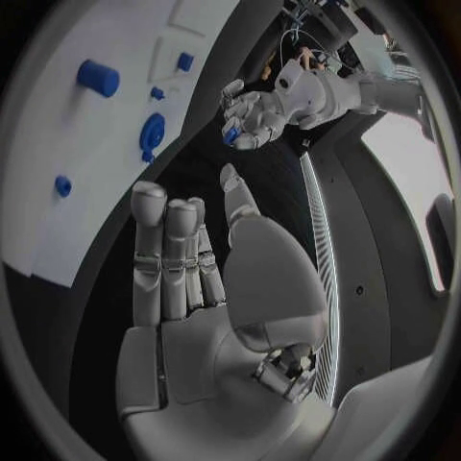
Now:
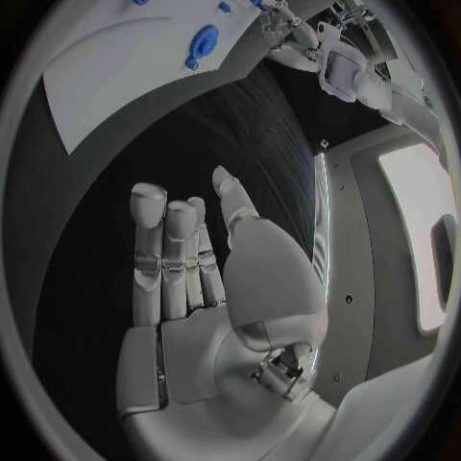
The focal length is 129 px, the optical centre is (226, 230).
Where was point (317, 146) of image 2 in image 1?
[300, 148]
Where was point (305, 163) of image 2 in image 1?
[291, 170]
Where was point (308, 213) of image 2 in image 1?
[304, 218]
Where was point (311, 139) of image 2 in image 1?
[293, 143]
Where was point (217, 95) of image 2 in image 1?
[193, 138]
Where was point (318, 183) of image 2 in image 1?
[308, 184]
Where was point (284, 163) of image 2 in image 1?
[270, 180]
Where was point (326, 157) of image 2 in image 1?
[310, 156]
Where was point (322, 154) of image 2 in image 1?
[306, 153]
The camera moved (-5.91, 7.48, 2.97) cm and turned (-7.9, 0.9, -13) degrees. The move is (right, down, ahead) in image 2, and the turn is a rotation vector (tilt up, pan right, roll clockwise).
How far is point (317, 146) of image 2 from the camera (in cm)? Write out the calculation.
In image 1: (300, 148)
Lens distortion: too large to triangulate
Depth ≈ 199.6 cm
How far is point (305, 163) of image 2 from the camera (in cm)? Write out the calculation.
In image 1: (291, 170)
Lens distortion: too large to triangulate
Depth ≈ 171.2 cm
